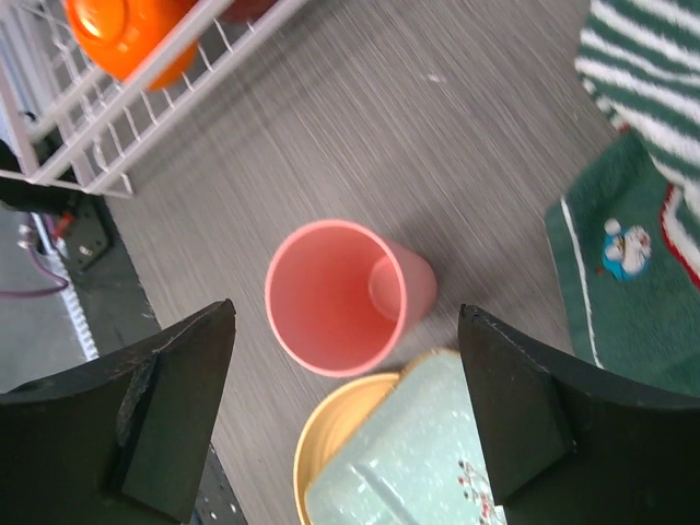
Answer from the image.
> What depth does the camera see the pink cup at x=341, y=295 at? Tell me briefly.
Depth: 321 mm.
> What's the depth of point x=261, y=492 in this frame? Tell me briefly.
Somewhere near 412 mm.
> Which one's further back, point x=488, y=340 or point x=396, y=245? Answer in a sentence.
I think point x=396, y=245.
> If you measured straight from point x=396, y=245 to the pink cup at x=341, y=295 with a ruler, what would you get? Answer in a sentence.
It comes to 78 mm.
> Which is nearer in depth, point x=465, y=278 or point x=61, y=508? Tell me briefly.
Should be point x=61, y=508.
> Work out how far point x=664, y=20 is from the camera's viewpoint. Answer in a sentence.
It's roughly 245 mm from the lens.
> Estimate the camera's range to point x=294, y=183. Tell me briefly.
Approximately 397 mm.
